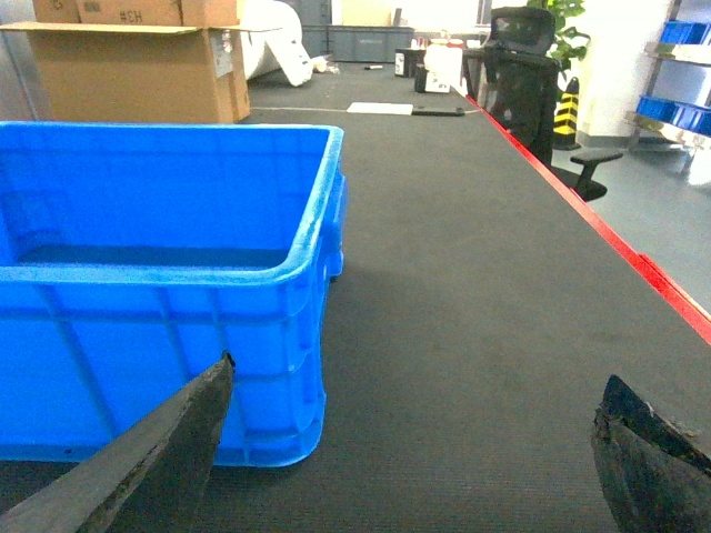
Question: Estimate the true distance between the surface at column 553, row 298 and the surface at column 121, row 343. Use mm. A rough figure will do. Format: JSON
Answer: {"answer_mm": 452}

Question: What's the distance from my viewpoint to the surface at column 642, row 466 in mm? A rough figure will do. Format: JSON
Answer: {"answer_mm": 81}

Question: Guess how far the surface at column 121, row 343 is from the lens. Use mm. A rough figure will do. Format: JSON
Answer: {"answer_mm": 263}

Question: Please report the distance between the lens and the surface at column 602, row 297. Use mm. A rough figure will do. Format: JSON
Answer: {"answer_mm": 529}

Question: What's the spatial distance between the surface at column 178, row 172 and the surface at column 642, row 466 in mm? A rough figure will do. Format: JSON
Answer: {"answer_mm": 544}

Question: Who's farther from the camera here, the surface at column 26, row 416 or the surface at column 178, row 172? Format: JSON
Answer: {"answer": "surface at column 178, row 172"}

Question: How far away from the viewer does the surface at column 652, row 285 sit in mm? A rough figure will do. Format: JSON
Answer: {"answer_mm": 554}

